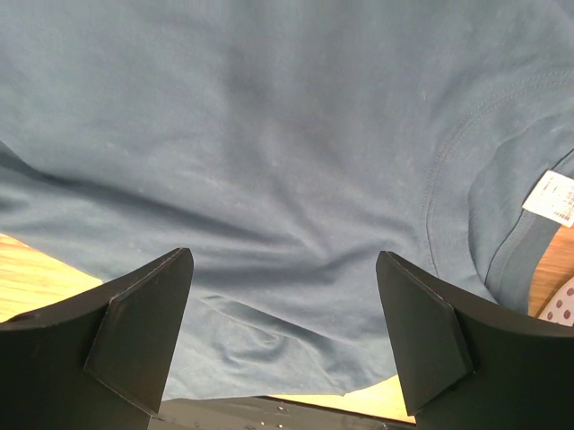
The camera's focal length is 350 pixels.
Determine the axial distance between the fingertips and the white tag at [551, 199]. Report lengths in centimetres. Approximately 6.8 centimetres.
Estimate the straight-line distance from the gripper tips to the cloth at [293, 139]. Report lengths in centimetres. Approximately 10.3 centimetres.
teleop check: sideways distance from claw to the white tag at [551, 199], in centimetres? 16.9 centimetres to the right.
